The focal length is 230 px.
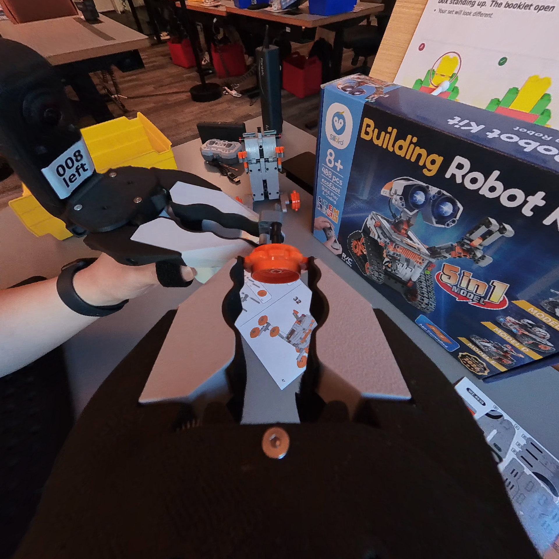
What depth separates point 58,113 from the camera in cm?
14.1

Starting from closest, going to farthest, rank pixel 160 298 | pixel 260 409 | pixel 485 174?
pixel 485 174
pixel 260 409
pixel 160 298

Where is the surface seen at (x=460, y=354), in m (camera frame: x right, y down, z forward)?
(0.218, 0.090, 0.283)

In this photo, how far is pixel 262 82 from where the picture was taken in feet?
1.89

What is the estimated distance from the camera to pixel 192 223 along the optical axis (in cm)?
20.5

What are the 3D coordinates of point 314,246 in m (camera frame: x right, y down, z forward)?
(0.063, -0.059, 0.421)

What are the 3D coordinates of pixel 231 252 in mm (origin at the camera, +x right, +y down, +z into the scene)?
(-33, -19, 164)

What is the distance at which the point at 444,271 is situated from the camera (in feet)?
0.80

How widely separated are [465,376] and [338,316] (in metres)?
0.30

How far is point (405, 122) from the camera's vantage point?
203 millimetres

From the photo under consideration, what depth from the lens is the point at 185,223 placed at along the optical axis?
0.21 meters

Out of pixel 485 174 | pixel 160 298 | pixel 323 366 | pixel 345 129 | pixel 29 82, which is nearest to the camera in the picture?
pixel 323 366

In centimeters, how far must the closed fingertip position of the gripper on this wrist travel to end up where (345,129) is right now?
19.7

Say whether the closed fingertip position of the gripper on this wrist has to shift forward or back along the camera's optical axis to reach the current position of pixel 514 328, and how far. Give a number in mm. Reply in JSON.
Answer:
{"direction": "forward", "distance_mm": 59}

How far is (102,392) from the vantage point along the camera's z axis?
0.06 meters

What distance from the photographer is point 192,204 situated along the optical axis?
0.602ft

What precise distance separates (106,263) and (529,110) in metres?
0.42

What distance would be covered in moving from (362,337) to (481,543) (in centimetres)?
4.8

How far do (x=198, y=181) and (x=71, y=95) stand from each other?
98.51 inches

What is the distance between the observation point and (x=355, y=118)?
0.24 m

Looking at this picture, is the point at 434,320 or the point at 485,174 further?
the point at 434,320

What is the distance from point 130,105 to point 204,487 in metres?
3.85

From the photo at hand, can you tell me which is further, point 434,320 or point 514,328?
point 434,320

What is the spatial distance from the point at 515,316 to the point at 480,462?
22.7 centimetres

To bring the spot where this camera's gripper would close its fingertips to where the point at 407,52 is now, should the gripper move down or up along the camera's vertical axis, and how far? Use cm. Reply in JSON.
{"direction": "up", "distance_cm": 25.7}

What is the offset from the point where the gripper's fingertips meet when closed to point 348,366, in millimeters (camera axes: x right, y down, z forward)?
(22, 39, -83)

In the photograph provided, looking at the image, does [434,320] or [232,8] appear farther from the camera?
[232,8]
